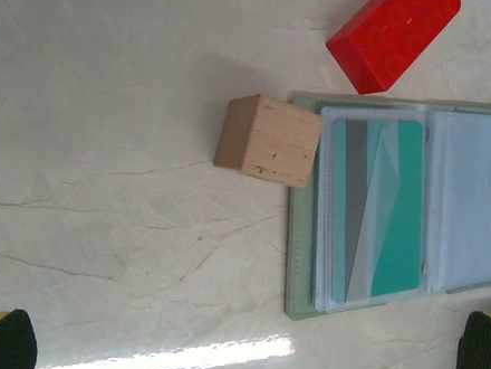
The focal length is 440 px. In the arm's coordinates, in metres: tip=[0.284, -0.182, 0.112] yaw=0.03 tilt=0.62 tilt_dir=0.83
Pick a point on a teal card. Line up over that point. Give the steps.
Teal card: pixel (398, 208)
Going straight down, the gripper lands at: (143, 252)
Offset right in the picture ~ 0.123 m
Offset up in the picture ~ 0.012 m
Picture right, in the arm's axes = (cos(yaw), sin(yaw)) = (cos(0.03), sin(0.03)) = (1.000, 0.030)
Picture up, in the arm's axes = (-sin(yaw), cos(yaw)) = (-0.030, 1.000)
Move = offset right * picture right + offset up * picture up = 0.123 * (1.000, 0.030) + 0.012 * (-0.030, 1.000) = (0.123, 0.016) m
New position = tip + move = (0.284, -0.182) + (0.123, 0.016) = (0.407, -0.166) m
Length of the move = sqrt(0.123**2 + 0.016**2) = 0.124 m
Lined up before the move (within 0.02 m)? 0.124 >= 0.02, so no
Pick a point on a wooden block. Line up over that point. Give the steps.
Wooden block: pixel (268, 138)
Going straight down, the gripper lands at: (143, 252)
Offset right in the picture ~ 0.039 m
Offset up in the picture ~ 0.045 m
Picture right, in the arm's axes = (cos(yaw), sin(yaw)) = (cos(0.03), sin(0.03)) = (1.000, 0.030)
Picture up, in the arm's axes = (-sin(yaw), cos(yaw)) = (-0.030, 1.000)
Move = offset right * picture right + offset up * picture up = 0.039 * (1.000, 0.030) + 0.045 * (-0.030, 1.000) = (0.038, 0.046) m
New position = tip + move = (0.284, -0.182) + (0.038, 0.046) = (0.322, -0.136) m
Length of the move = sqrt(0.038**2 + 0.046**2) = 0.060 m
Lined up before the move (within 0.02 m)? 0.060 >= 0.02, so no
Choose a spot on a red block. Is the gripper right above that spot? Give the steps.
Red block: pixel (395, 26)
Going straight down, the gripper lands at: (143, 252)
Offset right in the picture ~ 0.110 m
Offset up in the picture ~ 0.097 m
Picture right, in the arm's axes = (cos(yaw), sin(yaw)) = (cos(0.03), sin(0.03)) = (1.000, 0.030)
Picture up, in the arm's axes = (-sin(yaw), cos(yaw)) = (-0.030, 1.000)
Move = offset right * picture right + offset up * picture up = 0.110 * (1.000, 0.030) + 0.097 * (-0.030, 1.000) = (0.107, 0.100) m
New position = tip + move = (0.284, -0.182) + (0.107, 0.100) = (0.391, -0.082) m
Length of the move = sqrt(0.107**2 + 0.100**2) = 0.146 m
Lined up (within 0.02 m)? 0.146 >= 0.02, so no
